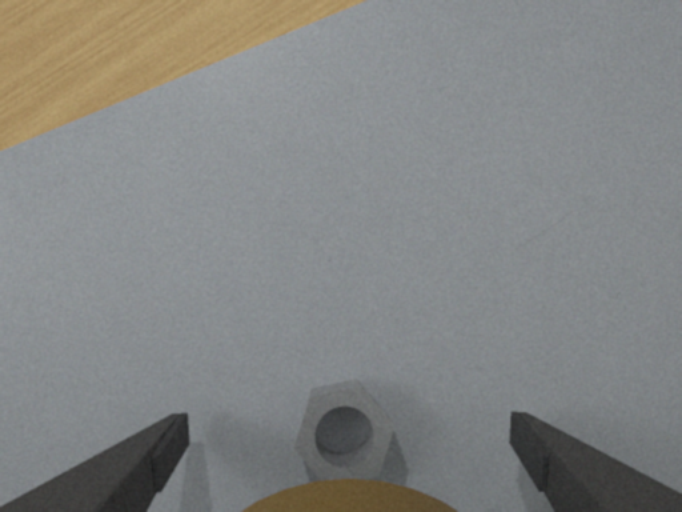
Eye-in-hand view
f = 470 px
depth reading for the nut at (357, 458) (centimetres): 13.9
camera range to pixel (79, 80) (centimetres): 15.6
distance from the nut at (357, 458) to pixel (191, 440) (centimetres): 5.2
